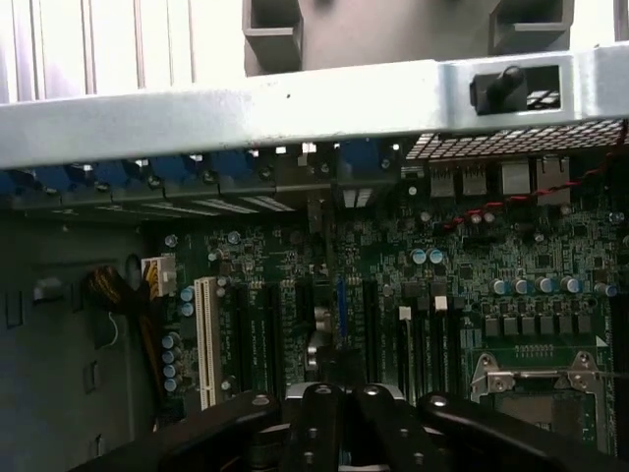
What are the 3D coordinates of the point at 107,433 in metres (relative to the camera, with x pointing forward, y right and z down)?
(0.205, -0.110, 0.103)

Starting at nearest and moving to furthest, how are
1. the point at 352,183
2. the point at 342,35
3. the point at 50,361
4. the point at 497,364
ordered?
1. the point at 352,183
2. the point at 50,361
3. the point at 497,364
4. the point at 342,35

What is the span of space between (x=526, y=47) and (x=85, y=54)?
291 millimetres

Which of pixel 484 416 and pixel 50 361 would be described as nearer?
pixel 484 416

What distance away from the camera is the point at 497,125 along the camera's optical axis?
8.9cm

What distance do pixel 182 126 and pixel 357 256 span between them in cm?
16.1

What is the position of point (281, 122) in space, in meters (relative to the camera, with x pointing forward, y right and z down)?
(0.092, -0.008, -0.028)

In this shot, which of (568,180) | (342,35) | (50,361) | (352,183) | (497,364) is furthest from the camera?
(342,35)

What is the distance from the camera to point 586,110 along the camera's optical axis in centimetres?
8.5

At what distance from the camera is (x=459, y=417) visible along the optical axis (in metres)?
0.095

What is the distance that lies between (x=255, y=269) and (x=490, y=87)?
0.184m

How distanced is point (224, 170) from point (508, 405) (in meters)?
0.214

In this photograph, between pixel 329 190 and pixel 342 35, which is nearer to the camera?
pixel 329 190

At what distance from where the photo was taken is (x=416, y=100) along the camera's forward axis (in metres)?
0.089

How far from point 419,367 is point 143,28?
0.292 meters

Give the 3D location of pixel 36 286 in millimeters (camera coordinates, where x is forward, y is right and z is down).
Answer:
(164, -118, 20)

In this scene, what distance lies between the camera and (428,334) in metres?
0.232

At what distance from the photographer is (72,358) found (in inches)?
7.16

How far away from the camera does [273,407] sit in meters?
0.100

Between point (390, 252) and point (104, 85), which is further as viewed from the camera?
point (104, 85)

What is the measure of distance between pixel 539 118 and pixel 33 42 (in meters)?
0.333

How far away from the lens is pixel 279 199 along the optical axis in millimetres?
161

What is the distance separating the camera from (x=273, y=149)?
134 mm
